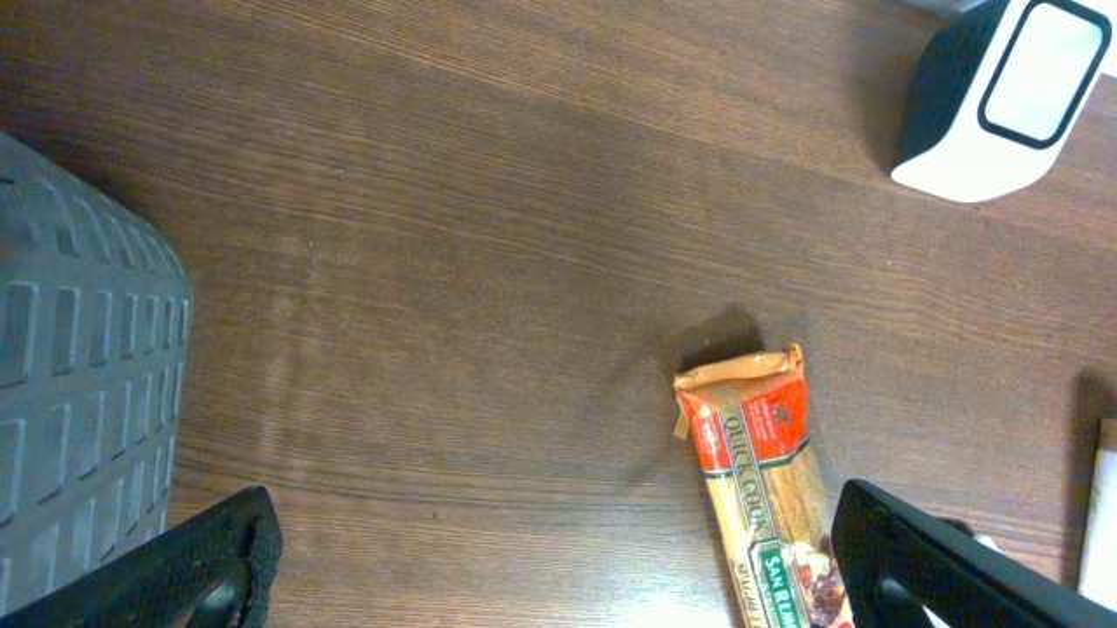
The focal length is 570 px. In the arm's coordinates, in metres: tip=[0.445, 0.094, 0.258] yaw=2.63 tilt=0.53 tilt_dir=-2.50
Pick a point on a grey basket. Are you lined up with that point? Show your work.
Grey basket: at (95, 286)
Spot straight below the gripper: (459, 376)
Error right in the image ≈ -0.131 m
Error up in the image ≈ 0.043 m
Image right, in the arm's axes = (cos(yaw), sin(yaw)) = (cos(2.63), sin(2.63)) = (-0.872, 0.490)
Image up, in the arm's axes = (-sin(yaw), cos(yaw)) = (-0.490, -0.872)
Move = error right × image right + error up × image up = -0.131 × (-0.872, 0.490) + 0.043 × (-0.490, -0.872) = (0.093, -0.102) m
Target = tip + move = (0.445, 0.094) + (0.093, -0.102) = (0.538, -0.008) m
Length of the move = √(0.093² + (-0.102)²) = 0.138 m
Lined up (within 0.02 m)? 0.138 ≥ 0.02, so no
